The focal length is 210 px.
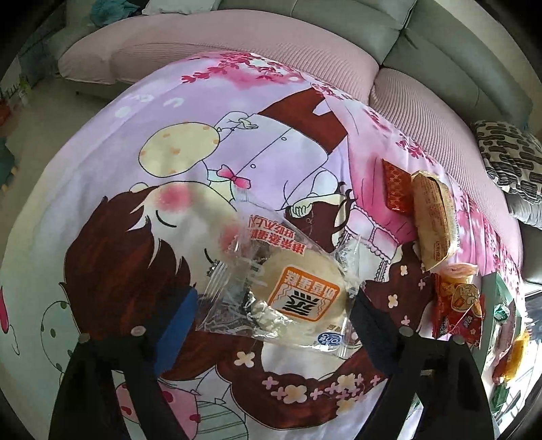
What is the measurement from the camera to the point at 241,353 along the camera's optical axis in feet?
0.386

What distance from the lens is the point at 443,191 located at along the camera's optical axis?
148 millimetres

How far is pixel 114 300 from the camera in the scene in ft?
0.338

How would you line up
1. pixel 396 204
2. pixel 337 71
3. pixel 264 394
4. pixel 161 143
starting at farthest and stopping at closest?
pixel 337 71 → pixel 396 204 → pixel 161 143 → pixel 264 394

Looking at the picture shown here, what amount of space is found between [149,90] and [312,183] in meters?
0.216

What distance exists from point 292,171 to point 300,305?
106 mm

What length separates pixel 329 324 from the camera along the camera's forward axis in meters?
0.103

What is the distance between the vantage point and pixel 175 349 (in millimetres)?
69

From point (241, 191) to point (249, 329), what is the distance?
93 millimetres

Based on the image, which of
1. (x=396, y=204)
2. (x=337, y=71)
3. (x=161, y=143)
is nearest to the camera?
(x=161, y=143)

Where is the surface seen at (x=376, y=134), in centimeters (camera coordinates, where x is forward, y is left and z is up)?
(22.1, -13.6, 12.7)

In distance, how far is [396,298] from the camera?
0.151 m

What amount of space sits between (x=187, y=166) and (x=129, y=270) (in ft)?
0.282

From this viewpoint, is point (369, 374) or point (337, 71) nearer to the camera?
point (369, 374)

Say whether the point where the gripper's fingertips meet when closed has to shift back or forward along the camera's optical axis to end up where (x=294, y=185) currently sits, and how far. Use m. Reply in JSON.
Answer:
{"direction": "forward", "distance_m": 0.027}

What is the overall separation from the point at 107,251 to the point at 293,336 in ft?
0.437

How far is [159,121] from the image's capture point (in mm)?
155

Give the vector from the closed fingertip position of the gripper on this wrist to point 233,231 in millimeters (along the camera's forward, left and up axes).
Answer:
(8, 24, 36)

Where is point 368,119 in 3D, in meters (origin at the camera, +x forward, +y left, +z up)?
(0.230, -0.134, 0.154)

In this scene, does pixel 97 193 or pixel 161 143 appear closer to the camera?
pixel 97 193

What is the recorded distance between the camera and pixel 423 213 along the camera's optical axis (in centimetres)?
16.4

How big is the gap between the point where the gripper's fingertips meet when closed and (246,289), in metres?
0.033

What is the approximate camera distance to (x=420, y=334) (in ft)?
0.465

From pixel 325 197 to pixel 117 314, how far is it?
0.176 meters

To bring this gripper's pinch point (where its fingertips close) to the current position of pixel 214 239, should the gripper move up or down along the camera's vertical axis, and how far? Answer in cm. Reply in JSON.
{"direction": "up", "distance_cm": 3.1}

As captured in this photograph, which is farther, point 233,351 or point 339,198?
point 339,198

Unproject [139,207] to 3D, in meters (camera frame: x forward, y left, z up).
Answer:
(0.126, 0.093, 0.018)
